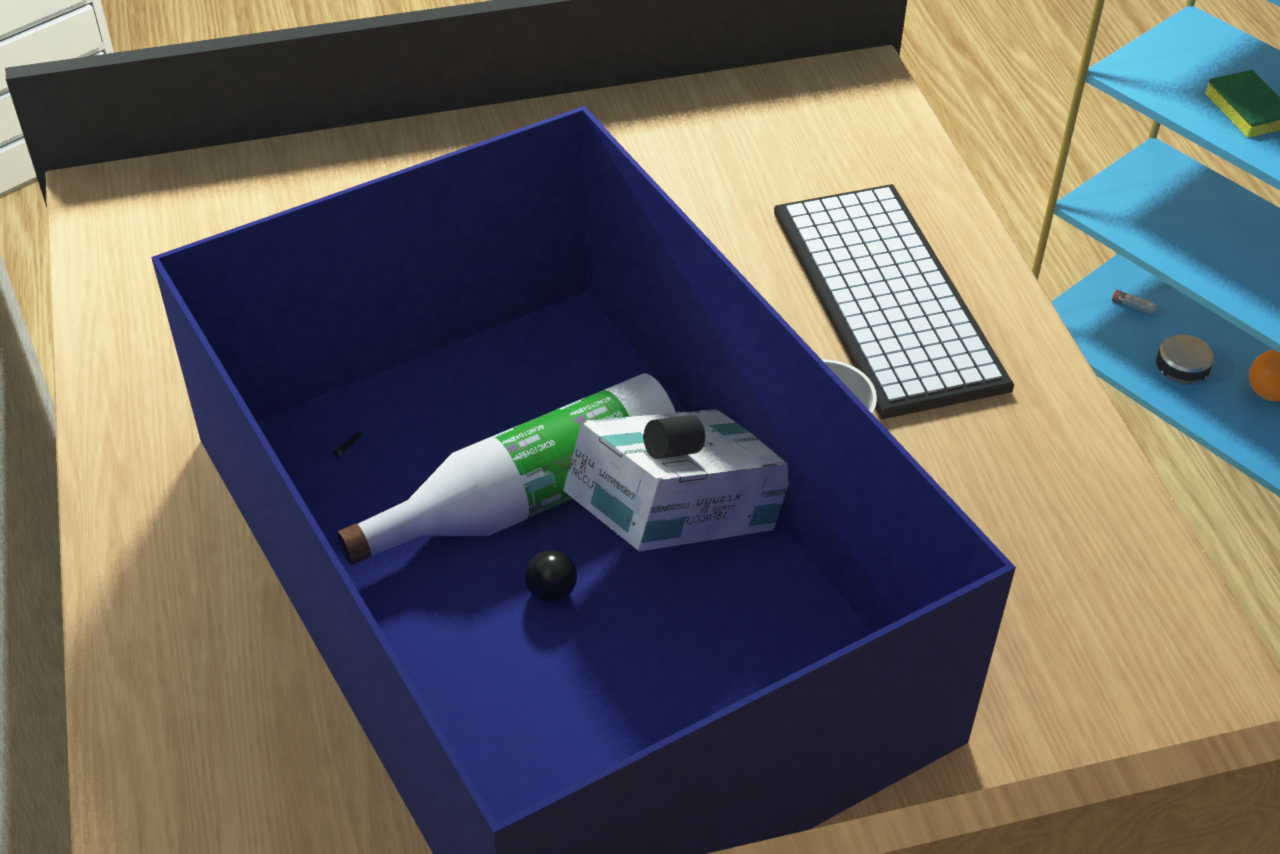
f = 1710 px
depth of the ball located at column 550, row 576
139 cm
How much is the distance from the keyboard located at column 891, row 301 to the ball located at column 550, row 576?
47 cm
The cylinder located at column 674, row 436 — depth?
134 cm
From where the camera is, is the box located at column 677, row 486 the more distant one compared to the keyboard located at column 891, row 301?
no
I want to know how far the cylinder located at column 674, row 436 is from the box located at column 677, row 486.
4 cm
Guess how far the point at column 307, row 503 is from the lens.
149 cm
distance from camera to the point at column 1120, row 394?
272 cm
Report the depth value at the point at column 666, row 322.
153 cm
